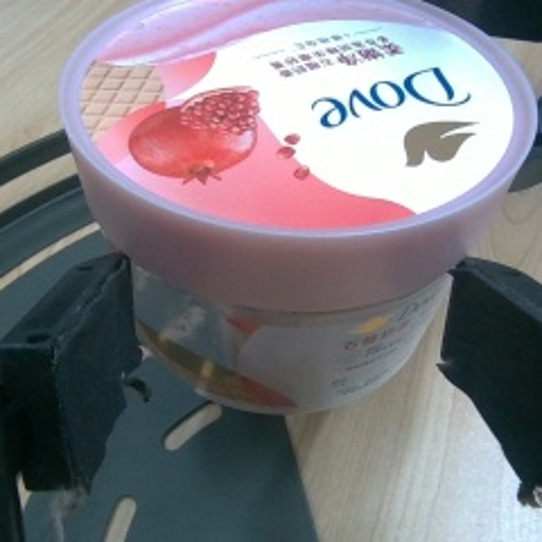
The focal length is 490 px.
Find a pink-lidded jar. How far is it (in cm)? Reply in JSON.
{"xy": [301, 134], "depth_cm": 8.2}
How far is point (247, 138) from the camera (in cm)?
8.2
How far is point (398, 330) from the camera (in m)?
0.10
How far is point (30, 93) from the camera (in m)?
0.34
